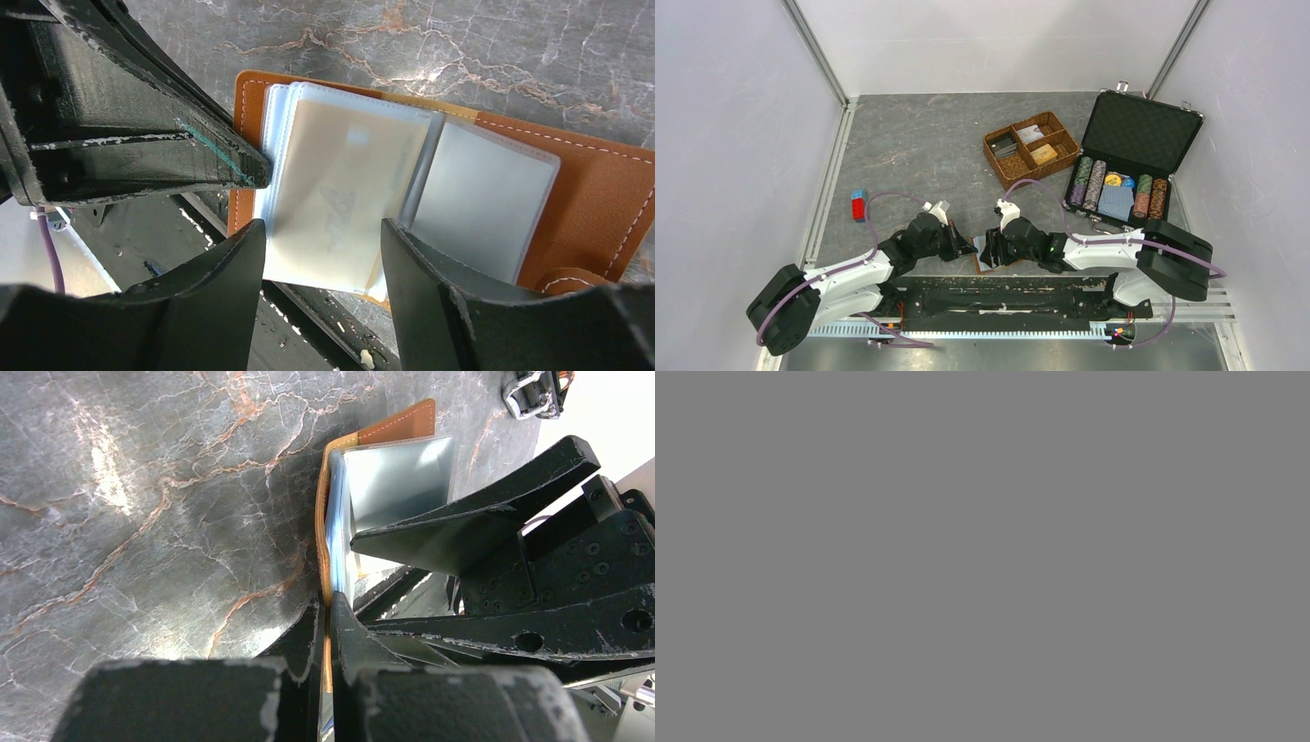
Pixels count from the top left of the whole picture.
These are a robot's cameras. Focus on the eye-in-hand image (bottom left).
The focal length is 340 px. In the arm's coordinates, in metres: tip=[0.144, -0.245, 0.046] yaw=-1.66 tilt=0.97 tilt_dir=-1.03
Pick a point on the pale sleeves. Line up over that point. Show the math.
Pale sleeves: pixel (398, 479)
Going straight down, the gripper lands at: (268, 575)
Gap right in the picture: about 0.072 m
Gap up in the picture: about 0.044 m
Picture right, in the arm's axes = (cos(yaw), sin(yaw)) = (cos(-1.66), sin(-1.66)) = (-0.089, -0.996)
Picture up, in the arm's axes = (-sin(yaw), cos(yaw)) = (0.996, -0.089)
Move = gap right * picture right + gap up * picture up = 0.072 * (-0.089, -0.996) + 0.044 * (0.996, -0.089) = (0.037, -0.076) m
Target = tip + move = (0.144, -0.245) + (0.037, -0.076) = (0.181, -0.321) m
Length of the move = sqrt(0.037^2 + (-0.076)^2) = 0.085 m
Lined up already (within 0.02 m)? 0.085 >= 0.02, so no
